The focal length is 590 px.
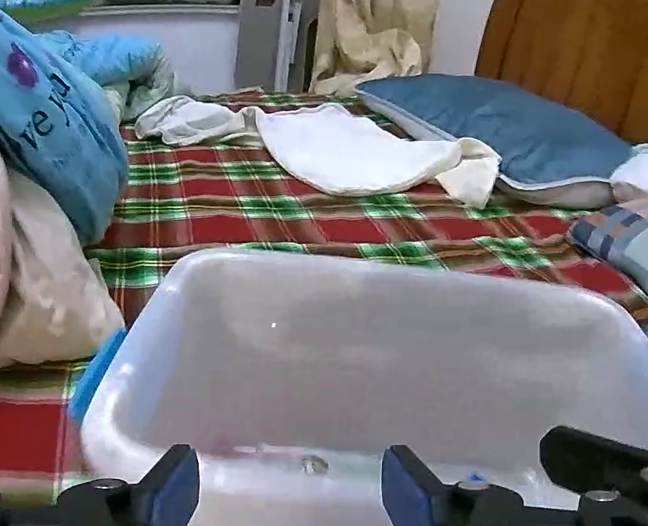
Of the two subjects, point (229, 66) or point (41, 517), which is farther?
point (229, 66)

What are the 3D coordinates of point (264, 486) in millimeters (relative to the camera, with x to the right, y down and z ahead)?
(-19, 74, 182)

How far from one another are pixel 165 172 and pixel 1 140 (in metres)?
0.484

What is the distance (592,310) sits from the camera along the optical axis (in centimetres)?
32.5

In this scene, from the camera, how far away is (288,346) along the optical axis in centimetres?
35.0

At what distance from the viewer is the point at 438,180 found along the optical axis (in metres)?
0.905

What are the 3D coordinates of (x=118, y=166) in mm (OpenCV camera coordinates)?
(-201, -98, 546)

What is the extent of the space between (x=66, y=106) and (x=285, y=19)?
1.626 m

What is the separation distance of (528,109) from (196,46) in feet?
4.224

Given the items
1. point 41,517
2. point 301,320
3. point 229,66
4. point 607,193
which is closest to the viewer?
point 41,517

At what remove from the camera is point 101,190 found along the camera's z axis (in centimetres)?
50.5

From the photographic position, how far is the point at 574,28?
1.227 m

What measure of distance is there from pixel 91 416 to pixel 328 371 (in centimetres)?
18.1

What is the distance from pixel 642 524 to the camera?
0.077 metres

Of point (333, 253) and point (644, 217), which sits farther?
point (644, 217)

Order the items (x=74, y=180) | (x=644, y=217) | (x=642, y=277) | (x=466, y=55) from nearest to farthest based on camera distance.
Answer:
(x=74, y=180), (x=642, y=277), (x=644, y=217), (x=466, y=55)

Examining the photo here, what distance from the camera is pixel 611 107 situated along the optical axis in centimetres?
112.0

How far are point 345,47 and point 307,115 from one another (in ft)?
2.345

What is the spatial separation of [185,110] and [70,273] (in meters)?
0.706

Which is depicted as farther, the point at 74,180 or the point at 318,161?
the point at 318,161

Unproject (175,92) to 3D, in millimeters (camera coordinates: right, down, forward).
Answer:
(-334, -397, 1269)

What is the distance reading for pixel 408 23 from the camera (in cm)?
195.4

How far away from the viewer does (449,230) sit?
0.755 m
